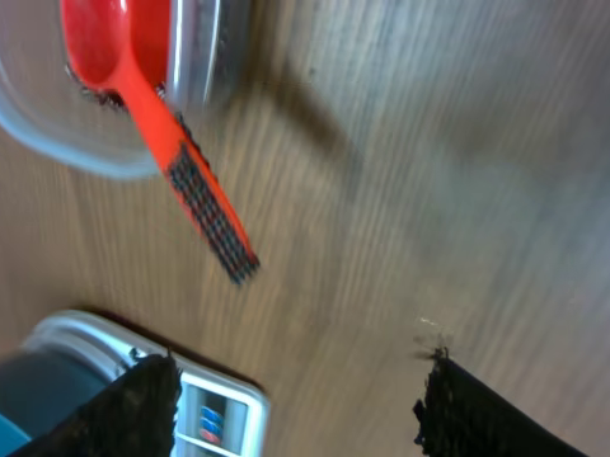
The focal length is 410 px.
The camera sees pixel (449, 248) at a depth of 0.210 m.
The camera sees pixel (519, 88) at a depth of 0.170 m.
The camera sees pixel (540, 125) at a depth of 0.173 m.
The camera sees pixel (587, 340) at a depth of 0.203 m.
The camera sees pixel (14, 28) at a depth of 0.183 m.
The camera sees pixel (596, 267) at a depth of 0.187 m.
